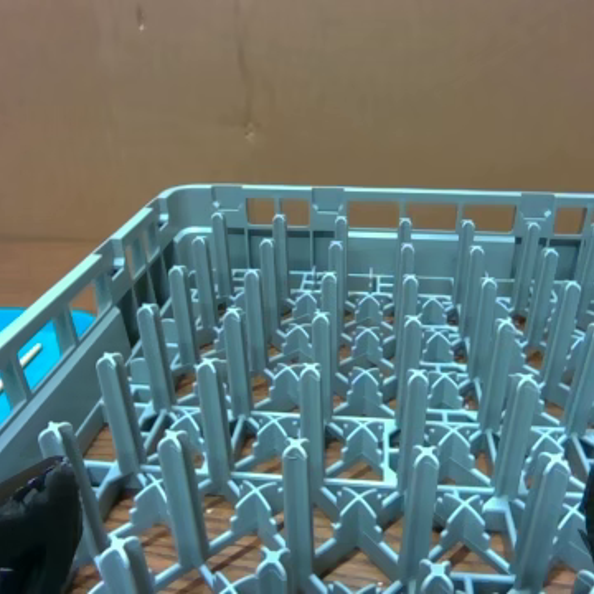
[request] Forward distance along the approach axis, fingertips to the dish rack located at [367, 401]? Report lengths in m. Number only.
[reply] 0.224
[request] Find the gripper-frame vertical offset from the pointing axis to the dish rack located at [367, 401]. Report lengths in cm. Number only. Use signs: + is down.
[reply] 14.2
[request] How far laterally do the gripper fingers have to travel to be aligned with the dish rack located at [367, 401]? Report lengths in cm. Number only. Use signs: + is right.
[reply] 2.2
